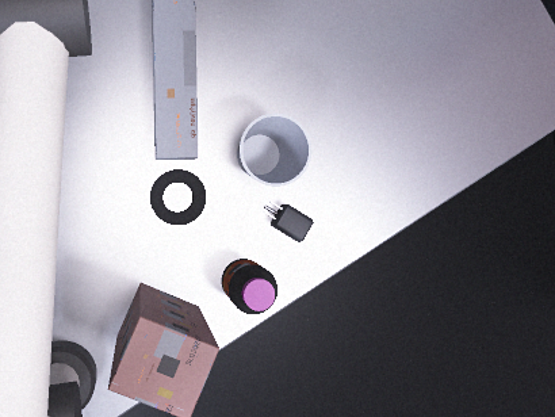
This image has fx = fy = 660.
| depth reading for the bottle at pixel (249,286) | 62.6 centimetres |
| depth reading for the plug at pixel (290,221) | 70.7 centimetres |
| depth reading for the box at pixel (163,352) | 52.0 centimetres |
| depth reading for the point at (157,54) | 66.4 centimetres |
| depth reading for the point at (163,155) | 66.8 centimetres |
| depth reading for the point at (282,410) | 160.3 centimetres |
| deeper object, the point at (264,252) vs the point at (10,268) | The point at (264,252) |
| the point at (11,414) depth value | 30.9 centimetres |
